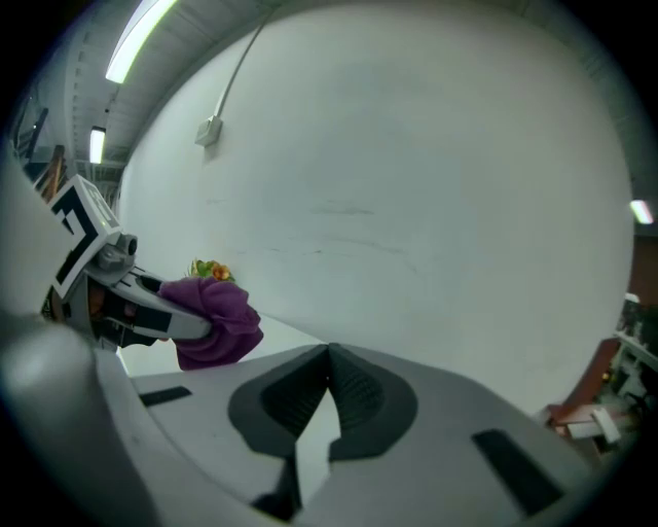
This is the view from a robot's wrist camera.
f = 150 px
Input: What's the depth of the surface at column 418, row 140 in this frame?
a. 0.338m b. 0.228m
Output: b
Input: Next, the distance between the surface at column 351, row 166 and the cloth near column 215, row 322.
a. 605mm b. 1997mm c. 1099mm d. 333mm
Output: d
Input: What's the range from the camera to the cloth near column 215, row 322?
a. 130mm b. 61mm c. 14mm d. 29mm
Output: a
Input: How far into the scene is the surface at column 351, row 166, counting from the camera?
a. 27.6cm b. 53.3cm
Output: a
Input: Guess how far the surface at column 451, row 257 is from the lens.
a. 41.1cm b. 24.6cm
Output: b
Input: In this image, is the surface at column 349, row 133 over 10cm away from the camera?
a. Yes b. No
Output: a
